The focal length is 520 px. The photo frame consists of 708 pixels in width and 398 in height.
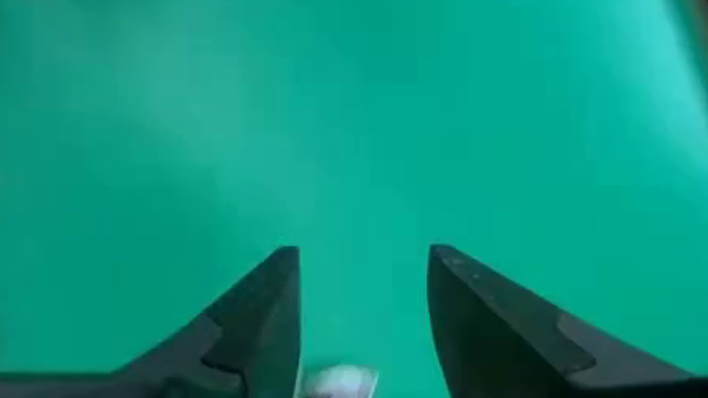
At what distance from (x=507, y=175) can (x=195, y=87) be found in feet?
0.49

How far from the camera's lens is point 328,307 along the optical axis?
0.22 m

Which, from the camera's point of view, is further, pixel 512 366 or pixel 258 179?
pixel 258 179

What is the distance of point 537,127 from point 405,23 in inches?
3.33

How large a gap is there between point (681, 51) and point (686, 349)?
0.532ft

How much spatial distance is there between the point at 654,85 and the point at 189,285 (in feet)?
0.86

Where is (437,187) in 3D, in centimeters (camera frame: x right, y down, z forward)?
(3.8, -0.5, 24.3)

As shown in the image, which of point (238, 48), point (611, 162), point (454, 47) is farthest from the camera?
point (611, 162)

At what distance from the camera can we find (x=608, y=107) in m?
0.28

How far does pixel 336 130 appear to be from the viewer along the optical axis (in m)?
0.23

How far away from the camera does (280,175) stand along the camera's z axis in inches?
8.53

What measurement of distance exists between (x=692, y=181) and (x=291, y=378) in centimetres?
28.9

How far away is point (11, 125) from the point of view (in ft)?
0.59

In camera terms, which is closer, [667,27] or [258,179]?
[258,179]

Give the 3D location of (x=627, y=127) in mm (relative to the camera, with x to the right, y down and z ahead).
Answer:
(143, -38, 284)

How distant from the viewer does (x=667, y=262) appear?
29.3 cm

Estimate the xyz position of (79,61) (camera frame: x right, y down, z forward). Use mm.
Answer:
(-105, -52, 189)

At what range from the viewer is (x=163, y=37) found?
0.20m

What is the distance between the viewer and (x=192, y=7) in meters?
0.20

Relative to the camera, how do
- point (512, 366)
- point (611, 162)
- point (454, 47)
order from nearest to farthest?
point (512, 366) → point (454, 47) → point (611, 162)

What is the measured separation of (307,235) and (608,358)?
16.4cm

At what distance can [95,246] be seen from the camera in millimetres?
190

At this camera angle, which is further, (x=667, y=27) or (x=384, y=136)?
(x=667, y=27)
